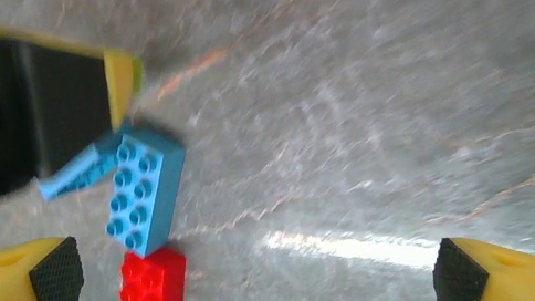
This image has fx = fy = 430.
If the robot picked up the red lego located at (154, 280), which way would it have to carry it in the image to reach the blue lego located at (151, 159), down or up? up
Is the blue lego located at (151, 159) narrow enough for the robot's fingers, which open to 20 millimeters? no
